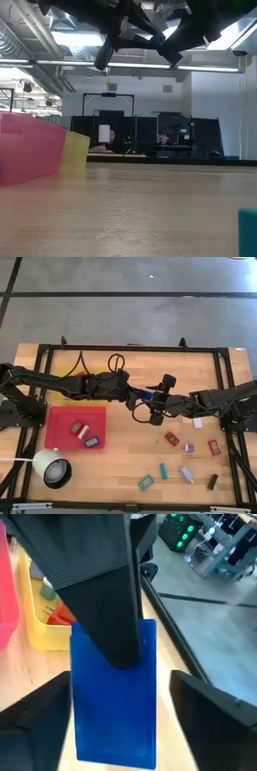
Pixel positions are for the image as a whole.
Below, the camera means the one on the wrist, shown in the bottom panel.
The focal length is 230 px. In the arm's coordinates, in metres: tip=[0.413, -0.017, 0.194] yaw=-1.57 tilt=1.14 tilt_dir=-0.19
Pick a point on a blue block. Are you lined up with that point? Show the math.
Blue block: pixel (114, 706)
Going straight down, the gripper lands at: (124, 681)
Error right in the image ≈ -0.007 m
Error up in the image ≈ -0.015 m
Image right, in the arm's axes = (cos(yaw), sin(yaw)) = (cos(-1.57), sin(-1.57)) = (0.001, -1.000)
Image up, in the arm's axes = (-sin(yaw), cos(yaw)) = (1.000, 0.001)
Move = error right · image right + error up · image up = -0.007 · (0.001, -1.000) + (-0.015) · (1.000, 0.001) = (-0.015, 0.007) m
Goal = tip + move = (0.413, -0.017) + (-0.015, 0.007) = (0.398, -0.010) m
Distance to move = √((-0.015)² + 0.007²) = 0.017 m
Lined up (within 0.02 m)? 0.017 < 0.02, so yes
